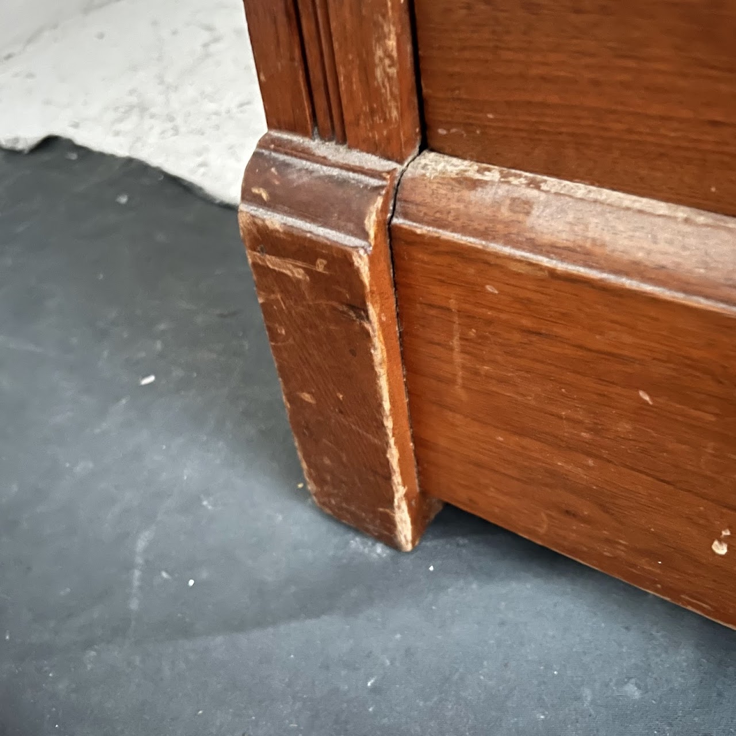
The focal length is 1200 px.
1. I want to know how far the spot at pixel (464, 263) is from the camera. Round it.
Roughly 37 centimetres
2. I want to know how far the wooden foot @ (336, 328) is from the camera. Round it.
Roughly 41 centimetres
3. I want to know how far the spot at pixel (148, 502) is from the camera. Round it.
Roughly 52 centimetres
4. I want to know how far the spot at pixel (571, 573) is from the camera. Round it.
Roughly 47 centimetres
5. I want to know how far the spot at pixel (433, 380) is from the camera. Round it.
Roughly 42 centimetres
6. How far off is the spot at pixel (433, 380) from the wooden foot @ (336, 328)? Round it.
Roughly 4 centimetres
